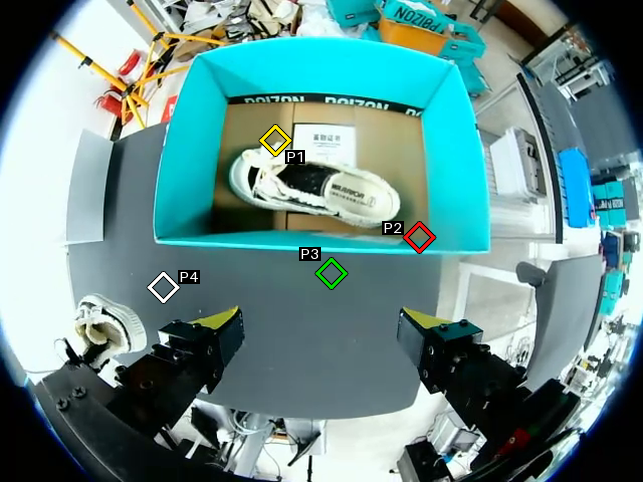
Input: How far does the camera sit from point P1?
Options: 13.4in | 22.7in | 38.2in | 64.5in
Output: 13.4in
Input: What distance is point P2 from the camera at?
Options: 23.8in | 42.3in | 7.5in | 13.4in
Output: 13.4in
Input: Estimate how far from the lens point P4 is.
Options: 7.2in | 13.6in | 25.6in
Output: 13.6in
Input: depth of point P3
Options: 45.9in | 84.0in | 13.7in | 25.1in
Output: 13.7in
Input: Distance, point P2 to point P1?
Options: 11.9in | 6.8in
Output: 11.9in
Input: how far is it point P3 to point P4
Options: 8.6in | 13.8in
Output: 13.8in
